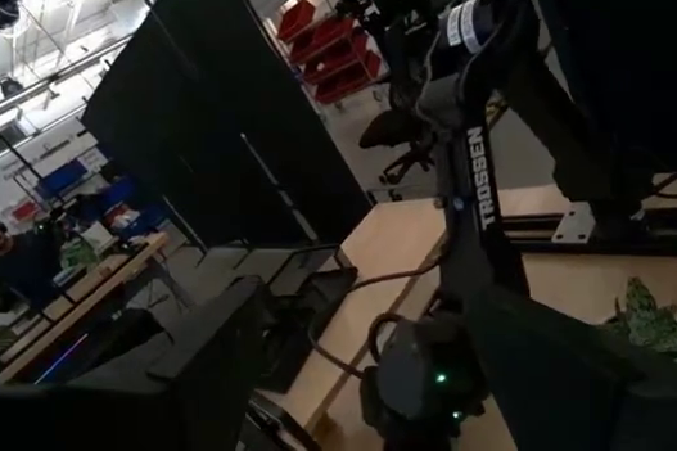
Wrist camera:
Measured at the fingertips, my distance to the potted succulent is 39.0 centimetres.
